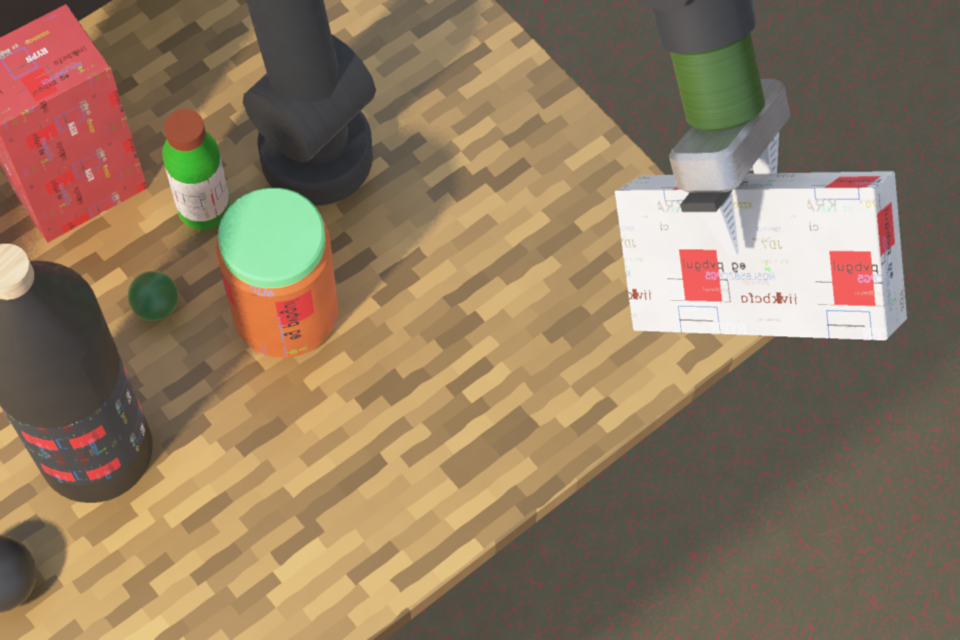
Q: Along the viewing direction, how far away is the ball at pixel (152, 295)?
A: It's about 133 centimetres away.
Q: In terms of distance to the camera, which is greater: the box at pixel (781, 265) or the jar at pixel (278, 272)?
A: The jar, it's more distant.
Q: In this picture, how far from the camera is the surface at (718, 1)?
A: Somewhere near 93 centimetres.
